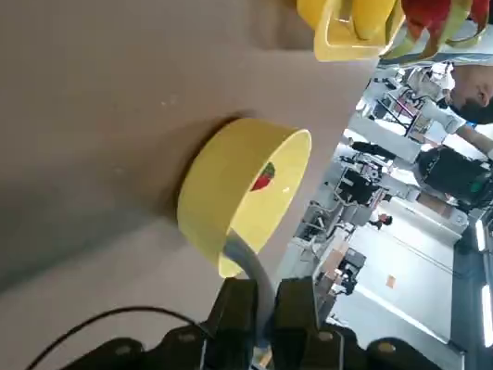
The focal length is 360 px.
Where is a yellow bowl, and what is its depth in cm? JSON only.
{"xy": [241, 192], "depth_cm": 20.1}
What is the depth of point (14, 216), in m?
0.134
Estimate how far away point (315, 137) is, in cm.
47.6
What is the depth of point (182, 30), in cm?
16.2
